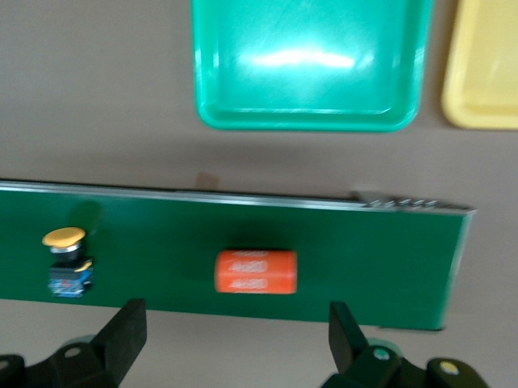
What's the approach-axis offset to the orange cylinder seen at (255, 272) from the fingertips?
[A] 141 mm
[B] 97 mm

[A] 141 mm

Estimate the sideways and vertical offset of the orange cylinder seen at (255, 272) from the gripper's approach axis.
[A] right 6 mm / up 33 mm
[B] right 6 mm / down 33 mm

[B] right 6 mm / down 33 mm

